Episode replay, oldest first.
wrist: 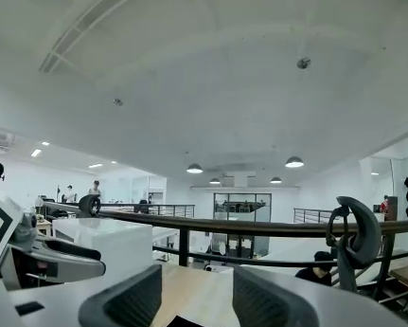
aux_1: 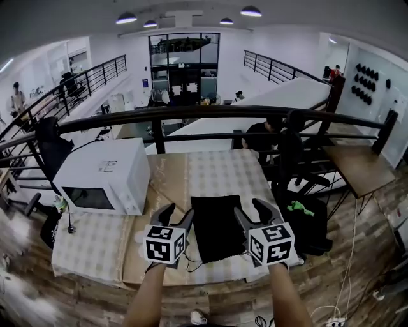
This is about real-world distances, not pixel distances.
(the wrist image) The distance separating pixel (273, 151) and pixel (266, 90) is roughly 257 cm.
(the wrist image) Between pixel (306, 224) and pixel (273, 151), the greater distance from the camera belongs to pixel (273, 151).
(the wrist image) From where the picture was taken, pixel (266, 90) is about 282 cm away.
